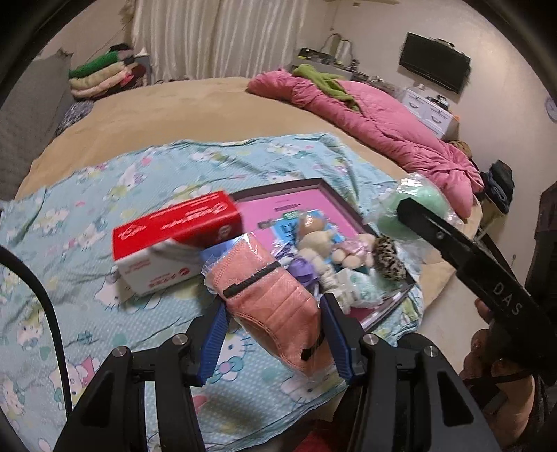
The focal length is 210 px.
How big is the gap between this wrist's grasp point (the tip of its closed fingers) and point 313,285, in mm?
107

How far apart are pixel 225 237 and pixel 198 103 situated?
2.843 ft

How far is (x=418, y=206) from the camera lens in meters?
0.115

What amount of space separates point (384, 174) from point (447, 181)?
0.295 meters

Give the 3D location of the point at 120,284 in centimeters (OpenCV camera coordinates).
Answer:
(-23.7, 6.3, 25.9)

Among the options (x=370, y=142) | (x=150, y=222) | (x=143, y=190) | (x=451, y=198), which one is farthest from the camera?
(x=370, y=142)

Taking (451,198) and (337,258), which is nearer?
(337,258)

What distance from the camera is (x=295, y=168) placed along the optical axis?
20.42 inches

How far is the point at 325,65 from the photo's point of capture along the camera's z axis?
2072 millimetres

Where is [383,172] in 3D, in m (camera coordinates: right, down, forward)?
(0.357, -0.236, 0.620)

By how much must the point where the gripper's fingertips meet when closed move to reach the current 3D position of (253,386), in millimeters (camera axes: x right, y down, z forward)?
(-27, 134, 80)

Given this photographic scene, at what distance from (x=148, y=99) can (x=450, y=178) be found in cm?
147.1

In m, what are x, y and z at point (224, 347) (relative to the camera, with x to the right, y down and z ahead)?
(-0.066, 0.131, 0.241)

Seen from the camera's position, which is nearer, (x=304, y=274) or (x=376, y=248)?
(x=304, y=274)

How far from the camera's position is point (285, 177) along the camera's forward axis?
1.611 ft

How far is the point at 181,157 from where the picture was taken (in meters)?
0.480

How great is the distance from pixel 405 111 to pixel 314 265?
3.760 ft

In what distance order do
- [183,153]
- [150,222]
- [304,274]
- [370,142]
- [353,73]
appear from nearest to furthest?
1. [304,274]
2. [150,222]
3. [183,153]
4. [370,142]
5. [353,73]

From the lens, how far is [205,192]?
0.408 metres

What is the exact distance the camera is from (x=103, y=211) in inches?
13.02

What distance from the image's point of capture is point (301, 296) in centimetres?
10.6

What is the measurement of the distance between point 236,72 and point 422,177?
3.051 metres

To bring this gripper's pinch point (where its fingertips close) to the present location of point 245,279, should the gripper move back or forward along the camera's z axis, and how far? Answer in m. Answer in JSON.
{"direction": "back", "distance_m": 0.029}

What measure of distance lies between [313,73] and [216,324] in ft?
4.016

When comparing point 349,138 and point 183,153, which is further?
point 349,138

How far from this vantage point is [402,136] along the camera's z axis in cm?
68.8

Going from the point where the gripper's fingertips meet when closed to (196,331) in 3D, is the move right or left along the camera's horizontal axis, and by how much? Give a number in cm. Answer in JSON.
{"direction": "left", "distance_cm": 3.3}
